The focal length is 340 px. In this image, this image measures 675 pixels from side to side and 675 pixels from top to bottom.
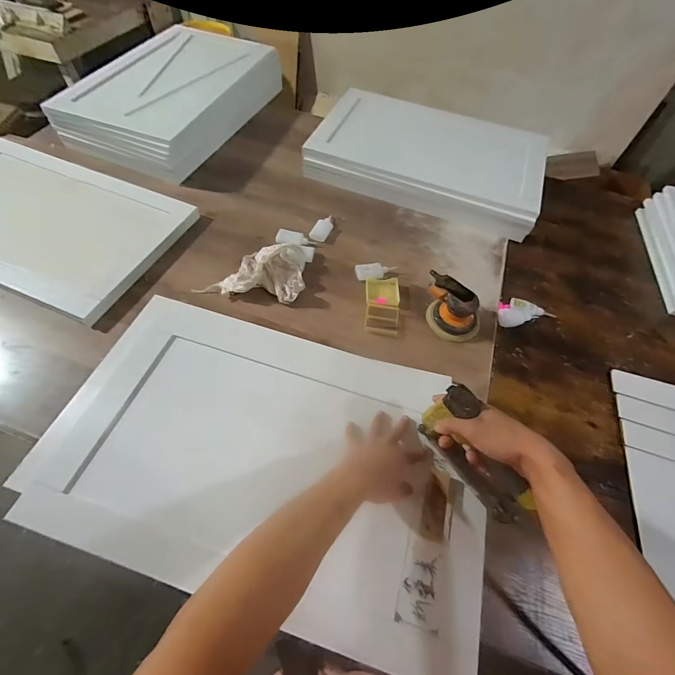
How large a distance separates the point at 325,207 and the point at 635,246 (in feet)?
2.906

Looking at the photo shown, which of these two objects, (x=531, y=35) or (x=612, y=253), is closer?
(x=612, y=253)

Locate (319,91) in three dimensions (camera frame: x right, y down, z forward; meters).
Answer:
(-0.126, -1.687, 2.324)

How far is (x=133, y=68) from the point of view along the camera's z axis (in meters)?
1.074

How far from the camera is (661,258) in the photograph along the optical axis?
91.4 centimetres

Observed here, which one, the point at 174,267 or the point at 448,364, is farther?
the point at 174,267

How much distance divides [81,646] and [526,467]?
156.7 centimetres

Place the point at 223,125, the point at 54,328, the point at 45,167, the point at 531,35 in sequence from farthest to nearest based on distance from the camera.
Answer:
the point at 531,35 → the point at 223,125 → the point at 45,167 → the point at 54,328

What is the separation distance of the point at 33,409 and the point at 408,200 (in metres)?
0.995

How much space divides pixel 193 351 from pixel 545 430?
0.695 m

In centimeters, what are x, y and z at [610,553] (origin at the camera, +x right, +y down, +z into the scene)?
(24.6, 19.5, 30.5)

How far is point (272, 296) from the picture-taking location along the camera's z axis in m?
0.790

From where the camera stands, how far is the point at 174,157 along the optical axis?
0.909m

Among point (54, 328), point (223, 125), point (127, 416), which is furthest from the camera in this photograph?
point (223, 125)

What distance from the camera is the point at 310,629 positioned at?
1.362 feet

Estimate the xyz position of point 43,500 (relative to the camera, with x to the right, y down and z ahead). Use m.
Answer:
(-0.405, 0.225, 0.466)

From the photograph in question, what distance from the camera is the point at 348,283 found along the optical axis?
839 millimetres

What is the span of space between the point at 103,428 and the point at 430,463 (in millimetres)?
526

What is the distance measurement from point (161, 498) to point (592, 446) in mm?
767

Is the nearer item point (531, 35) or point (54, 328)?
point (54, 328)

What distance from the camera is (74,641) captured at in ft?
3.693

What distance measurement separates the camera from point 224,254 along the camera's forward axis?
84.3 centimetres

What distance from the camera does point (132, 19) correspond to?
5.934 feet
